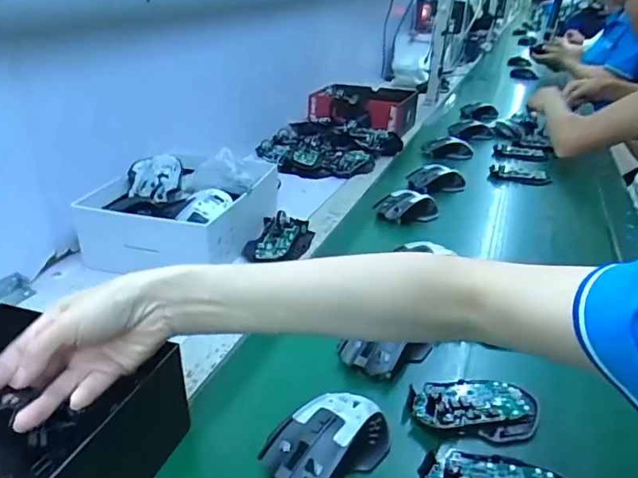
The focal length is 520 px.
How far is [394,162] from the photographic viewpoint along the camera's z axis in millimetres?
1052

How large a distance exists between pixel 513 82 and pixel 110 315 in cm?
212.6

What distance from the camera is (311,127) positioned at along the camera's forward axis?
4.094 ft

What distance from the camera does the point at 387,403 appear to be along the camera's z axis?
0.465 meters

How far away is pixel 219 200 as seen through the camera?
0.683 meters

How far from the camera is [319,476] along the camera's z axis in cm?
36.8

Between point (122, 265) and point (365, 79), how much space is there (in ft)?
5.288

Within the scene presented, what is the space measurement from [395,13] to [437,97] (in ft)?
1.567

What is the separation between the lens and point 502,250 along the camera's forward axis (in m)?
0.820

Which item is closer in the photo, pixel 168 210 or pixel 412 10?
pixel 168 210

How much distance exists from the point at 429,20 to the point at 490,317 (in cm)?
201.3

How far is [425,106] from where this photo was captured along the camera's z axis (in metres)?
1.629

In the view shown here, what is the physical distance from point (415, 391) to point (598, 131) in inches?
29.88

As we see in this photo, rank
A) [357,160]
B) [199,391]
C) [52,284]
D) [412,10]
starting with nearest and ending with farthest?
[199,391]
[52,284]
[357,160]
[412,10]

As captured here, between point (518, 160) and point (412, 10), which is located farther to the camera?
point (412, 10)

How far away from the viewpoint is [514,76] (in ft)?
6.866

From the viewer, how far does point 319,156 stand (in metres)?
1.072

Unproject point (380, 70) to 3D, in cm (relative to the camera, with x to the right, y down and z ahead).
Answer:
(24.3, -66.1, 208.0)

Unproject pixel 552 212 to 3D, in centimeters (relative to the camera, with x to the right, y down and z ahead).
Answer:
(38.0, -4.2, 84.6)

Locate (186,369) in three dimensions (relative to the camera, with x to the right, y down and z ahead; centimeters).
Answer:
(-12.8, 12.5, 49.3)

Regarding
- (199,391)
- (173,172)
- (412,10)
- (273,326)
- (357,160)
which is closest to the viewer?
(273,326)

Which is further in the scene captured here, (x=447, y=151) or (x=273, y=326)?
(x=447, y=151)

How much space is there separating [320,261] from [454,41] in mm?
1858
